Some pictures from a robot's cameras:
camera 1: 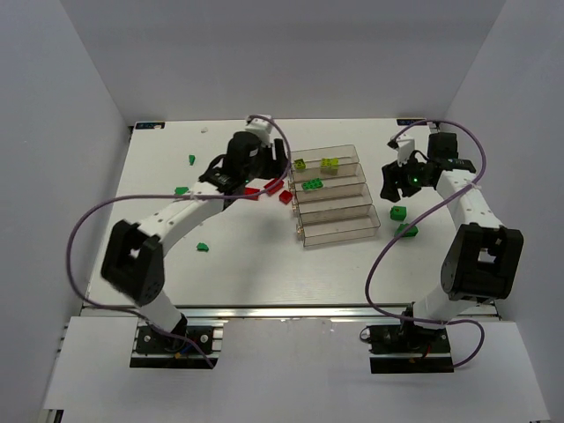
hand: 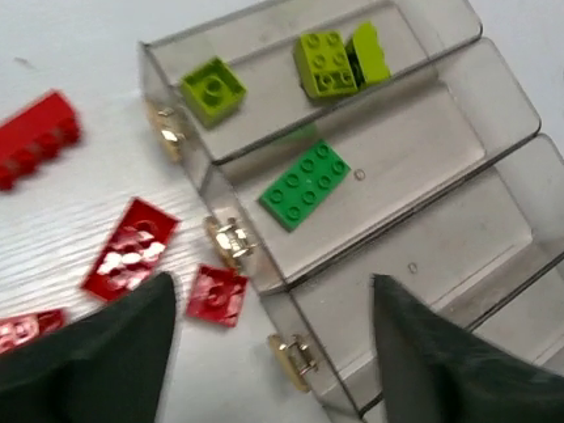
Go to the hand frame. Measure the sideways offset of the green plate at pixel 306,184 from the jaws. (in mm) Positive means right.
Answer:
14
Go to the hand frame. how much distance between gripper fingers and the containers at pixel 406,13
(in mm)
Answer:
344
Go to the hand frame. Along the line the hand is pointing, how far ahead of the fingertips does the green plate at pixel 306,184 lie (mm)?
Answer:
164
